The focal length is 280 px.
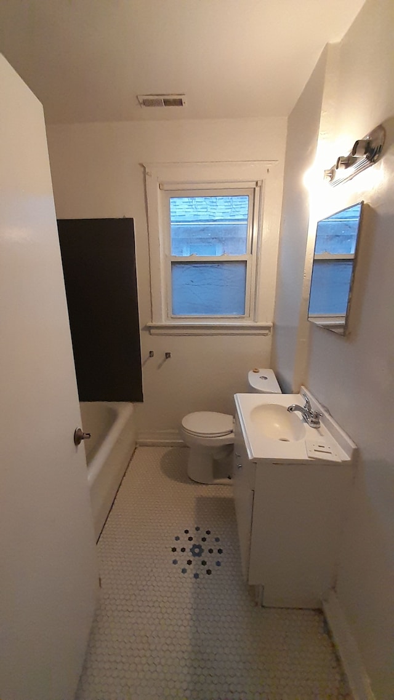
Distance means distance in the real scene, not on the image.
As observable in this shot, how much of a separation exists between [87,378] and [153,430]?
2.37ft

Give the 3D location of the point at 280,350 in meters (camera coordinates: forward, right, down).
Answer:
(1.98, 0.59, 0.00)

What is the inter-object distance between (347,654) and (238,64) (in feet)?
8.56

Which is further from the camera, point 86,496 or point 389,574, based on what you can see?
point 86,496

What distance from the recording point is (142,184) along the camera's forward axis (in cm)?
199

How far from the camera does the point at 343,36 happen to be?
121cm

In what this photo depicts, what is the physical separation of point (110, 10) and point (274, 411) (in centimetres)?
190

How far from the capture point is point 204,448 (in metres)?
1.93

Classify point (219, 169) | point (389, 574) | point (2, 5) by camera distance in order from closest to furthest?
point (389, 574) → point (2, 5) → point (219, 169)

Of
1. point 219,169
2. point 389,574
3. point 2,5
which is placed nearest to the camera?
point 389,574

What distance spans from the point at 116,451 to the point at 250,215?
195 centimetres

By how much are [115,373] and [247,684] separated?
6.13 feet

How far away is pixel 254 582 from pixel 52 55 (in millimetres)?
2593

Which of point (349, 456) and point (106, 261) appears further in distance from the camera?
point (106, 261)

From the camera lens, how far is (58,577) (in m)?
0.84

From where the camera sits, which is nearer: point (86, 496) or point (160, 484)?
point (86, 496)

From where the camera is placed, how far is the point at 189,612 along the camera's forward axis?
4.09 ft

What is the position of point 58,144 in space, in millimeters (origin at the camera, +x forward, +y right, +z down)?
(1937, -960, -1431)

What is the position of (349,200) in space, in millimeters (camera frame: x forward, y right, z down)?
(1135, 623, -610)

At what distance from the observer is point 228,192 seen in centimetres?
202

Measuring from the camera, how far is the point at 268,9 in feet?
3.60

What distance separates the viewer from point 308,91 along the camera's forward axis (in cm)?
148

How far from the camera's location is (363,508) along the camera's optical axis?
1.02m
